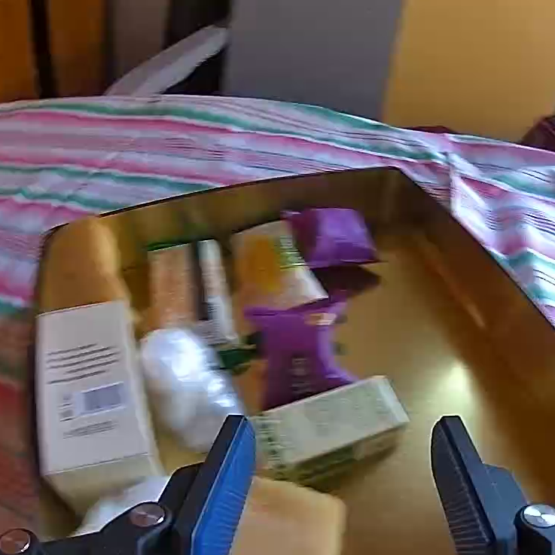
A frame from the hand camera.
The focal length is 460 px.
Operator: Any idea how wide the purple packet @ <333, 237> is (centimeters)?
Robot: 5.0cm
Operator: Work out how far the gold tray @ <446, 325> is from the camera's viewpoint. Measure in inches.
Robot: 12.2in
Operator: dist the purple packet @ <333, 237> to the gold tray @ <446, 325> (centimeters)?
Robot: 9.7cm
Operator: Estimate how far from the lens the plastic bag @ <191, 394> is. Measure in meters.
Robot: 0.220m
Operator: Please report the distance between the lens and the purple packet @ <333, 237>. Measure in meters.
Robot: 0.304m
